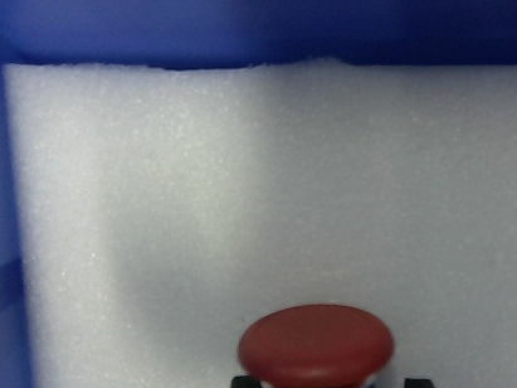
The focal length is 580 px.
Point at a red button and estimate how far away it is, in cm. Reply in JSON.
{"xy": [315, 350], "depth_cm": 14.1}
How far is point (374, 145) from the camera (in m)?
0.156
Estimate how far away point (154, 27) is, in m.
0.142
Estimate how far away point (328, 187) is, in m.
0.158
